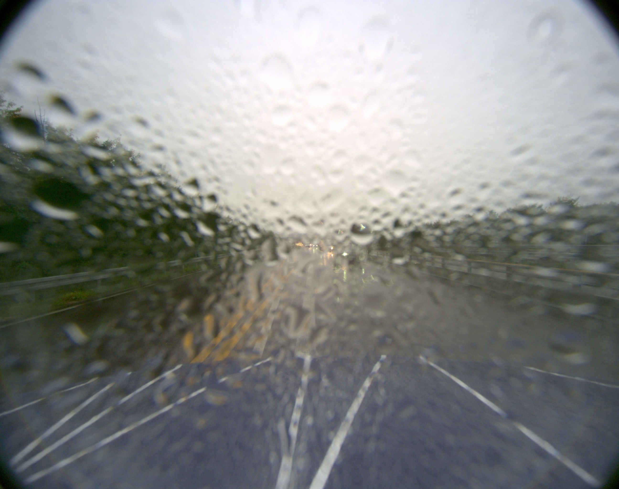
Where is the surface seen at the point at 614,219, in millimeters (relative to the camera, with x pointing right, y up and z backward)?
(37835, 3473, -27111)

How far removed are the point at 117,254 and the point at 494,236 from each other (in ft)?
195

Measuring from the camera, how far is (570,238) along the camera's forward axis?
32.2 meters

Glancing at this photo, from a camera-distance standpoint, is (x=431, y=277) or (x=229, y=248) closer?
(x=431, y=277)

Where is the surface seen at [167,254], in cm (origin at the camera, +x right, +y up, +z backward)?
(-1165, -64, -1763)

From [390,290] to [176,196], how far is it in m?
19.4

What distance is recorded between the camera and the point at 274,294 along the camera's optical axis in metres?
7.39

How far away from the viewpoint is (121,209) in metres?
12.9

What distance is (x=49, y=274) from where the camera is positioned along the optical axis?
9.35m

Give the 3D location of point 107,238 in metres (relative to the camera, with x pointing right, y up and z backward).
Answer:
(-11.34, 0.46, -12.10)

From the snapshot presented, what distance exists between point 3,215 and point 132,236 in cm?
548

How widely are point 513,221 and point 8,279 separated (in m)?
59.7

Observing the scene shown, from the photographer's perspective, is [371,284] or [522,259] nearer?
[371,284]

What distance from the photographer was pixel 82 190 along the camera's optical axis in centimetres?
992

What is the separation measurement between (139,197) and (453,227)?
2586 inches

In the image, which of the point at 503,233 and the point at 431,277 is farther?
the point at 503,233

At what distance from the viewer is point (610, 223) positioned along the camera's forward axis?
28.0 meters

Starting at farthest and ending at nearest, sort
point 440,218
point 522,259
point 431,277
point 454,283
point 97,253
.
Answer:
point 440,218
point 522,259
point 97,253
point 431,277
point 454,283

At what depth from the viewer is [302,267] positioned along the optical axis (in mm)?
15441

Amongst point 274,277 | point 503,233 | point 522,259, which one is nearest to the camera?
point 274,277

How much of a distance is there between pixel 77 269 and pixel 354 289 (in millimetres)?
13527

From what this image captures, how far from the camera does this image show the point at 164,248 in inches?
678

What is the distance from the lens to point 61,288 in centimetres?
653
